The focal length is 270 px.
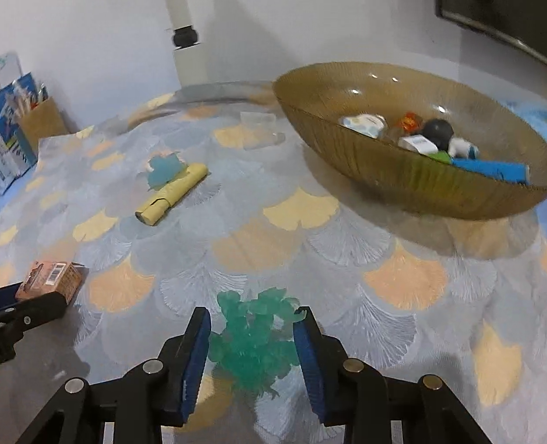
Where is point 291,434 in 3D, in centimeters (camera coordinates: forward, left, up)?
(9.2, -1.0, -9.3)

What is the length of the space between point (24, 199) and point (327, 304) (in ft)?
1.521

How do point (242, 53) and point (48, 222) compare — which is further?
point (242, 53)

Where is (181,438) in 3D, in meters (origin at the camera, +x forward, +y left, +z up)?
(0.090, 0.041, -0.101)

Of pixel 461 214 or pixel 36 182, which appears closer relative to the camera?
pixel 461 214

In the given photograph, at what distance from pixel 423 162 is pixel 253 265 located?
4.50 inches

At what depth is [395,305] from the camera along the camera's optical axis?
0.441 ft

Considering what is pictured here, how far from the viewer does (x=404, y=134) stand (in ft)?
0.845

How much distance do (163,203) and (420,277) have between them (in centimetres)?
19.9

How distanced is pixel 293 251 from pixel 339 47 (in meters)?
0.357

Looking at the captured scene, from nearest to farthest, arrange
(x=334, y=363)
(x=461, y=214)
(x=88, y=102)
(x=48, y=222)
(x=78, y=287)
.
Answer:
(x=334, y=363) < (x=461, y=214) < (x=78, y=287) < (x=48, y=222) < (x=88, y=102)

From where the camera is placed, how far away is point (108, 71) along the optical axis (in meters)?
0.386

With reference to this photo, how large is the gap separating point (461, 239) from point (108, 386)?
216 mm

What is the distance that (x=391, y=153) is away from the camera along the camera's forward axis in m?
0.119

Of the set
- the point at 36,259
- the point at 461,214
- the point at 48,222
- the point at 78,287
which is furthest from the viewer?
the point at 48,222

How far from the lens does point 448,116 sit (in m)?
0.255

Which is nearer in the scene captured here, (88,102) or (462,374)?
(462,374)

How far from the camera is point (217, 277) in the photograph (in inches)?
6.36

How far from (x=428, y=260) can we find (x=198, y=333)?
14.4cm

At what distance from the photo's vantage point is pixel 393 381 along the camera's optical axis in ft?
0.223

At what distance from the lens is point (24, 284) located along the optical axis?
143 mm

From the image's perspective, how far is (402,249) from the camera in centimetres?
16.2

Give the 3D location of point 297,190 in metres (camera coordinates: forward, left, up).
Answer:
(0.215, -0.020, 0.025)
